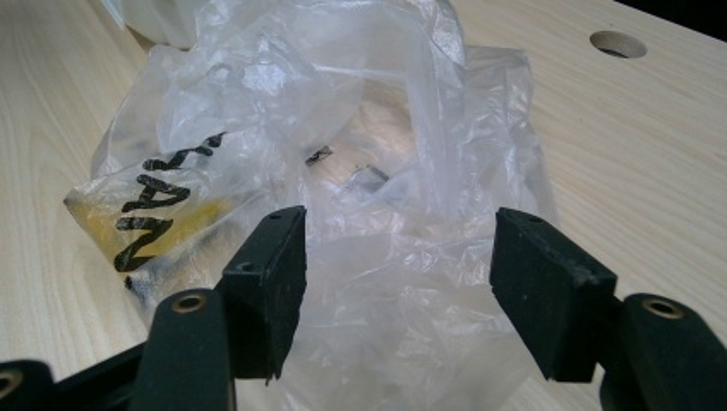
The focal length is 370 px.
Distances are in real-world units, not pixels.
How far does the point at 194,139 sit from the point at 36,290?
0.110 metres

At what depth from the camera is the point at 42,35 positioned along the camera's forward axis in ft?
1.131

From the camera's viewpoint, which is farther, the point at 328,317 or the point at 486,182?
the point at 486,182

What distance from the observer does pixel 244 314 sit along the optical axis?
0.231ft

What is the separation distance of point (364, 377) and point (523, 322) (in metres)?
0.095

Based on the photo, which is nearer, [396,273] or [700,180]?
[396,273]

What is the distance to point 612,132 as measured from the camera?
0.268m

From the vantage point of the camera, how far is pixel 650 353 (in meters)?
0.054

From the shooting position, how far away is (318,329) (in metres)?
0.168

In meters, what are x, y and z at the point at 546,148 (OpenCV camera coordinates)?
(0.127, -0.040, 0.257)

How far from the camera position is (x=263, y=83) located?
223 mm

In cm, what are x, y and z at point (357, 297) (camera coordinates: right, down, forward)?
(-0.3, 4.3, 17.5)

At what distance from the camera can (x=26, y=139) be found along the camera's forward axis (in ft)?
0.844

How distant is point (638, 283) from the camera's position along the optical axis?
194mm

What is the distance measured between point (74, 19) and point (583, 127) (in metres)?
0.471

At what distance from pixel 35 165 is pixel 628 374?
32.1 centimetres

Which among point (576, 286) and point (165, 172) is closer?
point (576, 286)
